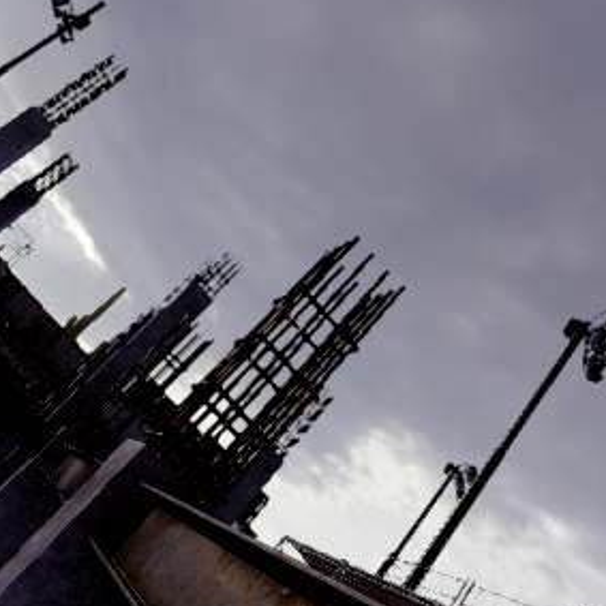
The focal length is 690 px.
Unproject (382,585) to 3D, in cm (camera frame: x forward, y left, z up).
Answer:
(1644, -160, -607)

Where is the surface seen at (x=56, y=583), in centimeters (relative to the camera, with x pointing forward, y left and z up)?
(346, 123, -135)

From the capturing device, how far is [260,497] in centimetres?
4999

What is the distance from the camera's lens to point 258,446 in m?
4.19

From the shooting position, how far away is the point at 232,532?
88.3 inches

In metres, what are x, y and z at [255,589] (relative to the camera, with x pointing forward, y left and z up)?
(2.20, 0.16, -0.84)

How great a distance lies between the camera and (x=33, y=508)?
26.2ft

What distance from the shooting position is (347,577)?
1954cm

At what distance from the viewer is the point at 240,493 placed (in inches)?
756

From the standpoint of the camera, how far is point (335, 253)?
181 inches

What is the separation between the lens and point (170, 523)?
10.9 ft

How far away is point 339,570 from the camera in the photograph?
18195 millimetres
